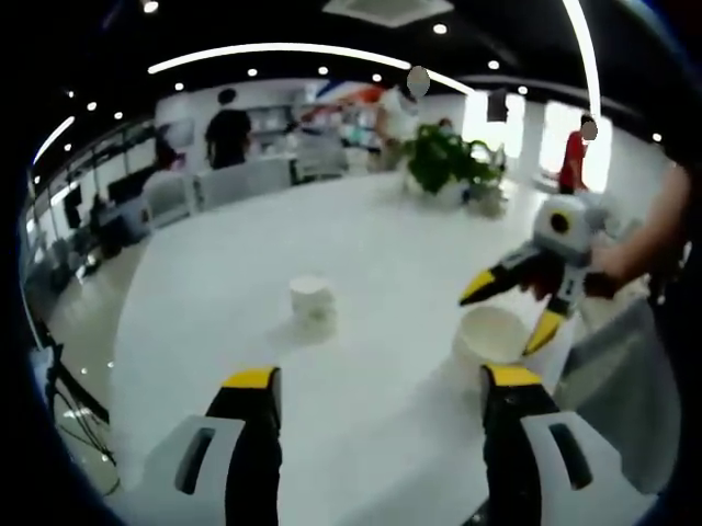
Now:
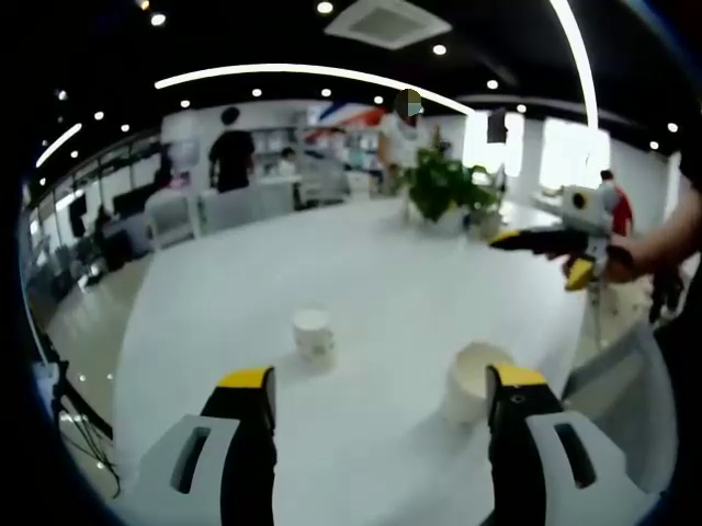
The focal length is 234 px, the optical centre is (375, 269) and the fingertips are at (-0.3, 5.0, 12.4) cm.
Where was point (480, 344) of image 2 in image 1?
[486, 308]
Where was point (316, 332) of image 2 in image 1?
[316, 297]
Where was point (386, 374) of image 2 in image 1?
[388, 342]
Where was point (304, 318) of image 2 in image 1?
[303, 283]
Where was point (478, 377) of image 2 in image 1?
[483, 341]
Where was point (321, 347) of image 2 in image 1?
[321, 313]
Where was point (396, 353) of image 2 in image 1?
[398, 321]
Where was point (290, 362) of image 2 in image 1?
[289, 329]
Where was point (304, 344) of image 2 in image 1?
[303, 310]
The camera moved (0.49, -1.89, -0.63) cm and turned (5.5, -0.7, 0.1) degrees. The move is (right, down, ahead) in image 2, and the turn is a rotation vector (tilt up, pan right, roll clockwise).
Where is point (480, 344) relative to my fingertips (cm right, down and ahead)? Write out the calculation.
Same point in image 1: (486, 308)
Lens distortion: too large to triangulate
Estimated depth ≈ 22.5 cm
Right of the camera ≈ 11.4 cm
Down from the camera ≈ 8.1 cm
Offset = (right, down, depth) - fingertips = (11.4, 8.1, 22.5) - (-0.3, 5.0, 12.4) = (11.7, 3.1, 10.1) cm
Between the fingers? no
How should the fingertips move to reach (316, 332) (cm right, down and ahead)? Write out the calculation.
Same point in image 1: (316, 297)
Lens distortion: too large to triangulate
Estimated depth ≈ 28.0 cm
Right of the camera ≈ -7.4 cm
Down from the camera ≈ 7.9 cm
Offset = (right, down, depth) - fingertips = (-7.4, 7.9, 28.0) - (-0.3, 5.0, 12.4) = (-7.1, 2.9, 15.6) cm
Between the fingers? no
